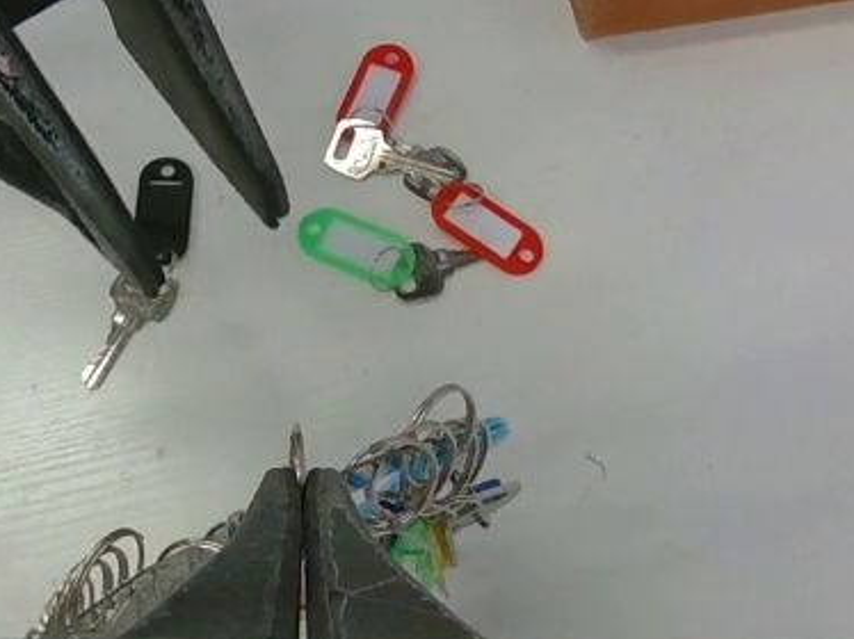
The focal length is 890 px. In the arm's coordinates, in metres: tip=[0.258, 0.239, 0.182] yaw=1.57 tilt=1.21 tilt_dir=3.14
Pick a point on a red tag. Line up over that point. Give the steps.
Red tag: at (462, 208)
Going straight down, the gripper lands at: (303, 586)
Gap right in the image ≈ 0.063 m
Gap up in the image ≈ 0.145 m
Image right, in the arm's axes = (cos(yaw), sin(yaw)) = (cos(1.57), sin(1.57)) = (0.001, 1.000)
Image up, in the arm's axes = (-sin(yaw), cos(yaw)) = (-1.000, 0.001)
Move = gap right × image right + gap up × image up = 0.063 × (0.001, 1.000) + 0.145 × (-1.000, 0.001) = (-0.145, 0.063) m
Goal = tip + move = (0.258, 0.239) + (-0.145, 0.063) = (0.113, 0.302) m
Length of the move = √((-0.145)² + 0.063²) = 0.158 m
Lined up before the move (within 0.02 m)? 0.158 ≥ 0.02, so no
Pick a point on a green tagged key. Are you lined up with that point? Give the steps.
Green tagged key: at (345, 243)
Going straight down, the gripper lands at: (303, 586)
Gap right in the image ≈ 0.017 m
Gap up in the image ≈ 0.132 m
Image right, in the arm's axes = (cos(yaw), sin(yaw)) = (cos(1.57), sin(1.57)) = (0.001, 1.000)
Image up, in the arm's axes = (-sin(yaw), cos(yaw)) = (-1.000, 0.001)
Move = gap right × image right + gap up × image up = 0.017 × (0.001, 1.000) + 0.132 × (-1.000, 0.001) = (-0.132, 0.017) m
Goal = tip + move = (0.258, 0.239) + (-0.132, 0.017) = (0.126, 0.256) m
Length of the move = √((-0.132)² + 0.017²) = 0.133 m
Lined up (within 0.02 m)? 0.133 ≥ 0.02, so no
